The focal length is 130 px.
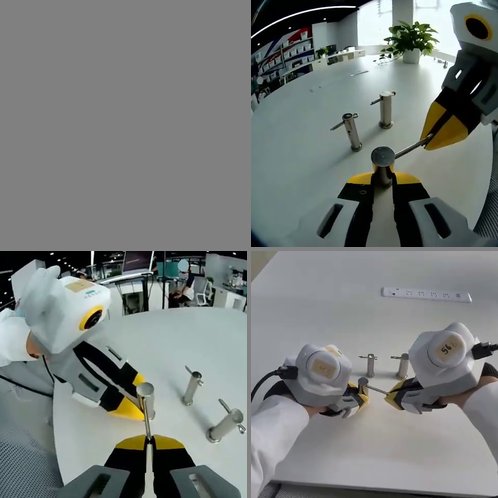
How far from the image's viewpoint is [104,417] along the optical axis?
191mm

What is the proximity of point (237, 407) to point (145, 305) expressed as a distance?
81.5cm

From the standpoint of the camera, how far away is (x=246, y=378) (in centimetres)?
18.4

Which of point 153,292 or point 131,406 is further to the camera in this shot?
point 153,292

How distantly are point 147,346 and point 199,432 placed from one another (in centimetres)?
22.9

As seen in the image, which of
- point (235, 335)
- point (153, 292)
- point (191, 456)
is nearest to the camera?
point (191, 456)

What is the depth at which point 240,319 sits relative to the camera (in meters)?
0.44

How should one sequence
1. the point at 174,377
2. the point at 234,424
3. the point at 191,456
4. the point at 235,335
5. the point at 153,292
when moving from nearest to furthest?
the point at 234,424 < the point at 191,456 < the point at 174,377 < the point at 235,335 < the point at 153,292

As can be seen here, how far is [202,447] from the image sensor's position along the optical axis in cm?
12.7

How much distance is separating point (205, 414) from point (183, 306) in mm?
2429

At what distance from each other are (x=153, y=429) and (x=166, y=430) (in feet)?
0.06

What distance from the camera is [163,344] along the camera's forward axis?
0.30 meters

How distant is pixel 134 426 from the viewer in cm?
17.2

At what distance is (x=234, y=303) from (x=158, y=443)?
13.261ft

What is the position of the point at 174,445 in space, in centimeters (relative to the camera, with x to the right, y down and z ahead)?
(3.7, 5.4, 8.0)

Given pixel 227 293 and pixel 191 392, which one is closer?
pixel 191 392

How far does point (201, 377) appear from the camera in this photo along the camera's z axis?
0.446ft

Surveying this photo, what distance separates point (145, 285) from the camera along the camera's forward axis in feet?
2.20

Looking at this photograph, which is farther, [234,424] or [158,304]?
[158,304]

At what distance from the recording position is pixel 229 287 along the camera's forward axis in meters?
2.26

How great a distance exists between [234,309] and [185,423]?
100.5 centimetres

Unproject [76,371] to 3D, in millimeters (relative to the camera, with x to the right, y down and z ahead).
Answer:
(-51, -4, 132)

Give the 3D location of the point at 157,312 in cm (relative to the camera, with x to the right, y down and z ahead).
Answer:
(13.6, -27.2, 49.1)
